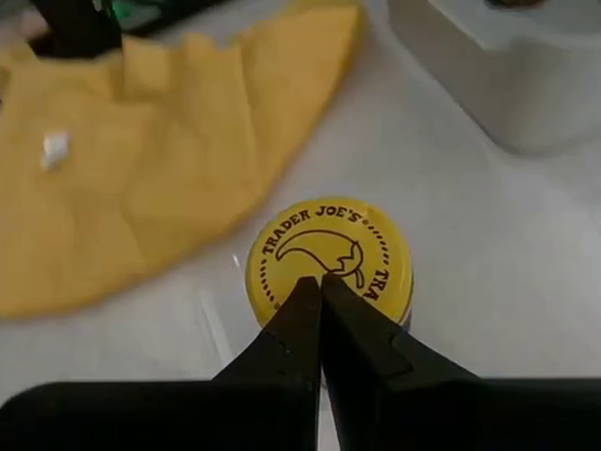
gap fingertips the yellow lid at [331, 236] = 0.9 inches
